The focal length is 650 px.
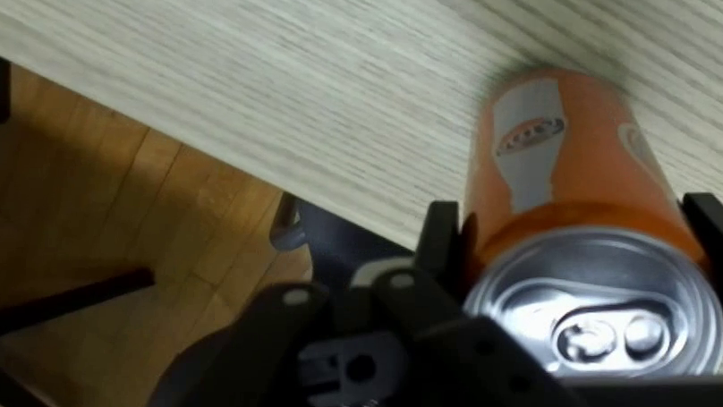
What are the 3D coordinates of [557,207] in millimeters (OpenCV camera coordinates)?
(40, 1, 128)

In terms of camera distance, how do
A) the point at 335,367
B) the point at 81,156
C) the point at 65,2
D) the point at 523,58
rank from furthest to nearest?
the point at 81,156 → the point at 65,2 → the point at 523,58 → the point at 335,367

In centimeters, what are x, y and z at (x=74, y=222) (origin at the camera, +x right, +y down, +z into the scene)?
(-51.8, 3.1, 128.3)

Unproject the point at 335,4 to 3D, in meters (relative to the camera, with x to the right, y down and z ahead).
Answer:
(-0.008, -0.068, 0.221)

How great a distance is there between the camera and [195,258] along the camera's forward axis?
1.276m

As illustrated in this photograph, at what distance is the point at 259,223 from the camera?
1.204 metres

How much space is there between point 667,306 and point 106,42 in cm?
20.9

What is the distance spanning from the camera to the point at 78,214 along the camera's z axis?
1273 millimetres

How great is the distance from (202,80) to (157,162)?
97.4 cm

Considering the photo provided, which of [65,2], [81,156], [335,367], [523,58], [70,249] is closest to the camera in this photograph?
[335,367]

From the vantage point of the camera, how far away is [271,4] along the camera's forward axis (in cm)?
22.5

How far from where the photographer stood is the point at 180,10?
233 mm

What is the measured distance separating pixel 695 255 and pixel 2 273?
4.839ft

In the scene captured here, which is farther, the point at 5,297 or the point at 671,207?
the point at 5,297

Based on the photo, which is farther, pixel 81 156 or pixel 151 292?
pixel 151 292

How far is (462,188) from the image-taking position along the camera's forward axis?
248 millimetres

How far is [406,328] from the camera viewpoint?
10.6 centimetres

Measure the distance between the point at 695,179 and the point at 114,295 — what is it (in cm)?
123.3

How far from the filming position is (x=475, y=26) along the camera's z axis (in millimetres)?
214

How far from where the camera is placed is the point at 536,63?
21.7cm

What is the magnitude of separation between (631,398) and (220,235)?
118.4 cm
